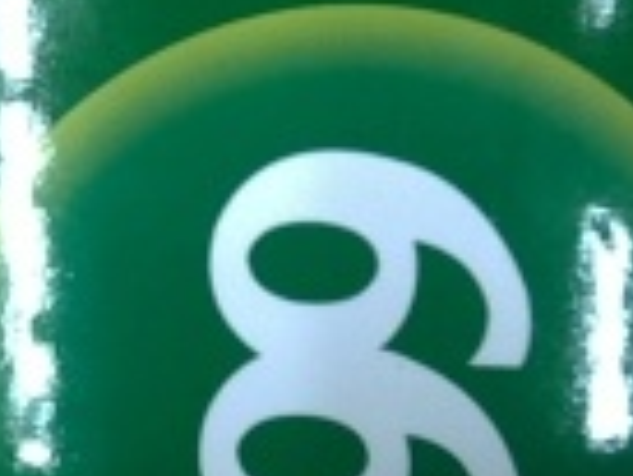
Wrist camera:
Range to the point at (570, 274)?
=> 72 millimeters.
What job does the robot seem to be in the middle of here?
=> Unclear; perhaps approaching or inspecting an item
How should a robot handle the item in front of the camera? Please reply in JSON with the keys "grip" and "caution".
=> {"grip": "gentle and even on opposite sides", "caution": "the glossy surface may be slippery, so avoid squeezing hard"}
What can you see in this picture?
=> A shiny green surface fills the view, printed with white looping figures like sixes and a yellow-green arc, with bright glare at both sides.
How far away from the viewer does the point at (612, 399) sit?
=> 73 millimeters.
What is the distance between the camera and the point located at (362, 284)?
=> 71 millimeters.
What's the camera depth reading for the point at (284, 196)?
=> 70 millimeters.
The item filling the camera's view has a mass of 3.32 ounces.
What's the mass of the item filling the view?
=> 3.32 ounces
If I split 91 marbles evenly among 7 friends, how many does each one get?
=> Each friend gets 13 marbles.
